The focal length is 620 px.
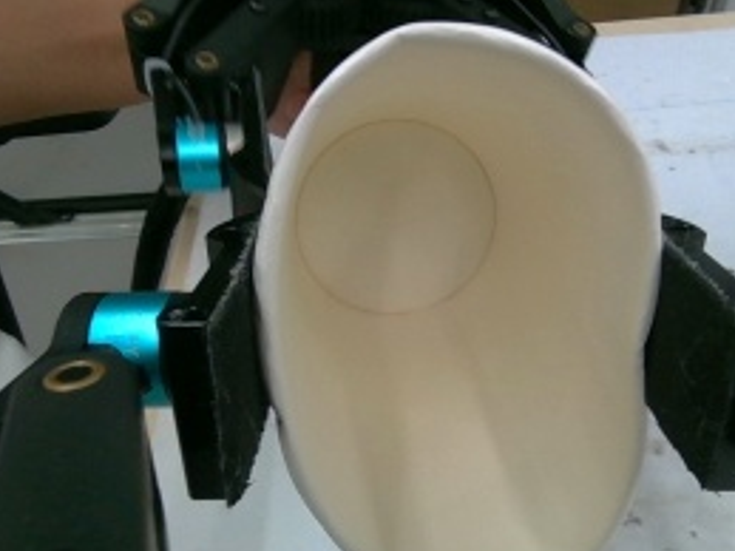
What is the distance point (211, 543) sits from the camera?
0.201 metres

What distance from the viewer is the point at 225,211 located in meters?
0.353

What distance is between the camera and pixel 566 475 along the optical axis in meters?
0.098

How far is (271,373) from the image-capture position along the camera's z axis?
0.292 ft

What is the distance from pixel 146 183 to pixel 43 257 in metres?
0.334

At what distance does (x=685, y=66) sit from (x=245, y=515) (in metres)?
0.452

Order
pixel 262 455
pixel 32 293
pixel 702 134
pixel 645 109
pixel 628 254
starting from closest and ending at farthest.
pixel 628 254
pixel 262 455
pixel 702 134
pixel 645 109
pixel 32 293

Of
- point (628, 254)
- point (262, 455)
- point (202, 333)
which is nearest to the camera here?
point (202, 333)

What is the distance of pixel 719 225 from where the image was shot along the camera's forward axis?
30.8cm

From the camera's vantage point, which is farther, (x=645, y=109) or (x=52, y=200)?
(x=52, y=200)

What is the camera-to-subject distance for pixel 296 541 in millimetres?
198

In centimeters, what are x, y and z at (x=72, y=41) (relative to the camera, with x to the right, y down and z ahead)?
(-13.1, -10.4, 28.2)

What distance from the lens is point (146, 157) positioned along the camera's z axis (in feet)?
5.874

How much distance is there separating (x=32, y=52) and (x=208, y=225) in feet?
0.370

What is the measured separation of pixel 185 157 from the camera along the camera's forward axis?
5.29 inches

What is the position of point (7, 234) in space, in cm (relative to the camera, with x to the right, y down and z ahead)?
(-87.5, -10.0, 154.6)

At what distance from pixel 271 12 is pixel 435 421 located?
11.2cm

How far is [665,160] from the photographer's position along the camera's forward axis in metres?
0.360

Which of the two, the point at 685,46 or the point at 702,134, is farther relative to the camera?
the point at 685,46

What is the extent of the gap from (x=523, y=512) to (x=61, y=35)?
0.931ft

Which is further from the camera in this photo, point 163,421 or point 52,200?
point 52,200

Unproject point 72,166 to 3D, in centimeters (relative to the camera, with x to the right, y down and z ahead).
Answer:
(-83.0, -30.8, 179.0)
